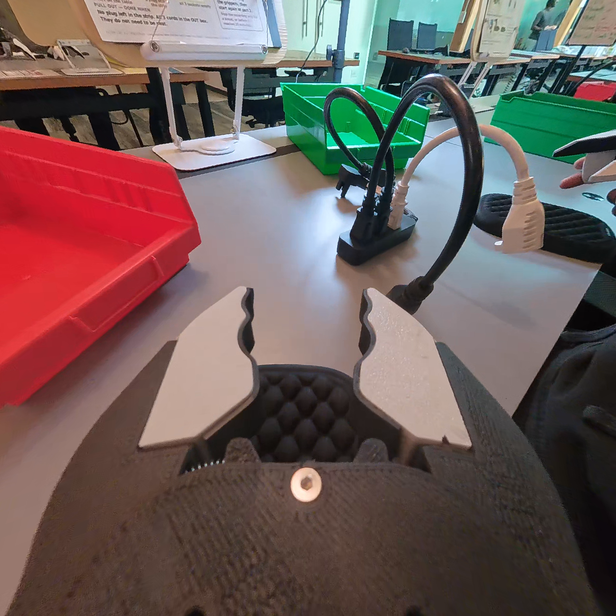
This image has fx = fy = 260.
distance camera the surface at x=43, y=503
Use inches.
5.9 in
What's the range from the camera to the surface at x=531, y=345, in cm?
24.7 cm
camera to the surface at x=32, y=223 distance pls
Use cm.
33.9 cm
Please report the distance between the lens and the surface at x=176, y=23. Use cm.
38.9 cm
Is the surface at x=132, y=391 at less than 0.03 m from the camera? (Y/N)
N
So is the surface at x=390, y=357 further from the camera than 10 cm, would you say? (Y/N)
N
